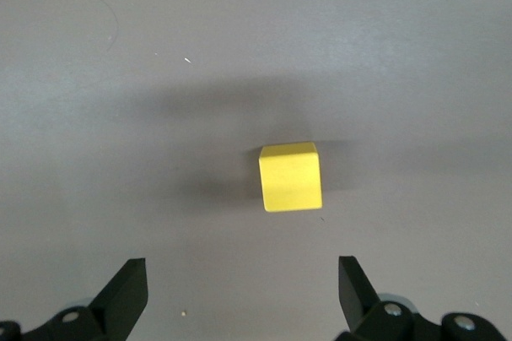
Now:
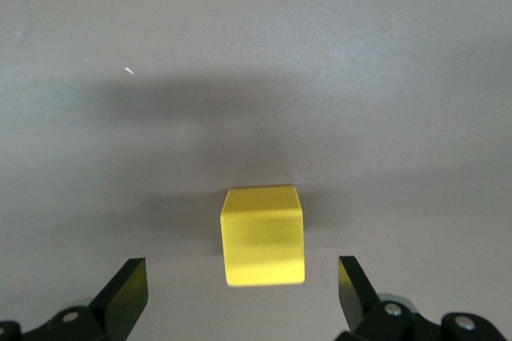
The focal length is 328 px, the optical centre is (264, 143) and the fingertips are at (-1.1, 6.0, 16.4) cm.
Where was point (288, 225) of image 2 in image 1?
[308, 166]
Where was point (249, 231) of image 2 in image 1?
[279, 170]
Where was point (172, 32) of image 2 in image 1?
[217, 30]
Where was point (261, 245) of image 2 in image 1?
[289, 180]
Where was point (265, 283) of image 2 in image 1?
[293, 209]
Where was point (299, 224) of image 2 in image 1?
[317, 164]
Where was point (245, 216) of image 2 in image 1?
[276, 159]
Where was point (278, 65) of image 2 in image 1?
[298, 49]
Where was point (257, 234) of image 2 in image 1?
[285, 172]
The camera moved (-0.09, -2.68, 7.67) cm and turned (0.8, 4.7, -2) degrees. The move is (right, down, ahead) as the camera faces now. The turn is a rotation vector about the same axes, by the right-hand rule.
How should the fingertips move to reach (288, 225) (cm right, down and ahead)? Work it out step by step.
Same point in image 1: (308, 166)
Lens distortion: small
With the camera's turn undone = (308, 166) rotated by (-0.8, -4.7, 2) degrees = (280, 171)
Shift in y = 171 - 225 = -54 px
Pixels from centre = 171 - 143 = 28 px
Depth = (focal length * move down - pixels from centre * move ahead) / shift = (328 * (-2.68) - 28 * 7.67) / (-54) = (-879.04 - 214.76) / (-54) = -1093.8 / (-54) = 20.3 cm
Right of the camera = (x - centre x) * depth / focal length = (288 - 264) * 20.3 / 328 = 1.5 cm
Down from the camera = (y - centre y) * depth / focal length = (225 - 143) * 20.3 / 328 = 5.1 cm
Offset = (right, down, depth) - fingertips = (1.5, 5.1, 20.3) - (-1.1, 6.0, 16.4) = (2.6, -0.9, 3.9) cm
Between the fingers? no
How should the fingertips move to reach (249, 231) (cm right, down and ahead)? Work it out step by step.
Same point in image 1: (279, 170)
Lens distortion: small
With the camera's turn undone = (279, 170) rotated by (-0.8, -4.7, 2) degrees = (251, 175)
Shift in y = 175 - 231 = -56 px
Pixels from centre = 175 - 143 = 32 px
Depth = (focal length * move down - pixels from centre * move ahead) / shift = (328 * (-2.68) - 32 * 7.67) / (-56) = (-879.04 - 245.44) / (-56) = -1124.48 / (-56) = 20.1 cm
Right of the camera = (x - centre x) * depth / focal length = (249 - 264) * 20.1 / 328 = -0.9 cm
Down from the camera = (y - centre y) * depth / focal length = (231 - 143) * 20.1 / 328 = 5.4 cm
Offset = (right, down, depth) - fingertips = (-0.9, 5.4, 20.1) - (-1.1, 6.0, 16.4) = (0.2, -0.6, 3.7) cm
Between the fingers? no
